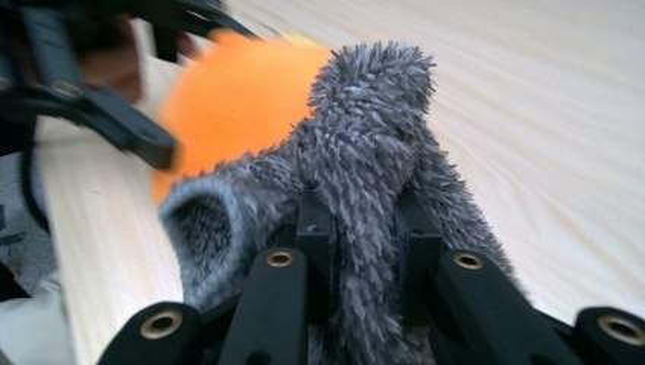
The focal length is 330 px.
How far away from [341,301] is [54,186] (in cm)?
27.7

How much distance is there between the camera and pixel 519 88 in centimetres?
27.2

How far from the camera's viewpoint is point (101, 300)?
0.185 m

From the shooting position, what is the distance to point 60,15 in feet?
0.501

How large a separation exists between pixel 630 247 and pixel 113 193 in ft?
1.062

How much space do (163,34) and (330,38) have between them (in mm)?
214

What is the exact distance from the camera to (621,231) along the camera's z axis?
18.0 centimetres

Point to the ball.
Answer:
[235,95]

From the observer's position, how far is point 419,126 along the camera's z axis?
3.40 inches

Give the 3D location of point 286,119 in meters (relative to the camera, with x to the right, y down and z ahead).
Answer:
(-0.012, -0.021, 0.111)

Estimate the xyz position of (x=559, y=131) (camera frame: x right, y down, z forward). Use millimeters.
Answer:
(170, -36, 236)

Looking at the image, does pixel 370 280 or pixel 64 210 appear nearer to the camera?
pixel 370 280

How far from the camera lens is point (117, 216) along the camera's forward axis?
0.738 feet

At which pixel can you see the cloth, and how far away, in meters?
(365,175), 0.080 meters

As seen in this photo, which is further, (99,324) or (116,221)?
(116,221)

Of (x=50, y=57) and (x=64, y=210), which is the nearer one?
(x=50, y=57)

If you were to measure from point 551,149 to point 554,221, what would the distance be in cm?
6.2

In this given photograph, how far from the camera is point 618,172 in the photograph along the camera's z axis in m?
0.207

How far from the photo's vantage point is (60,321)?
26.8 cm
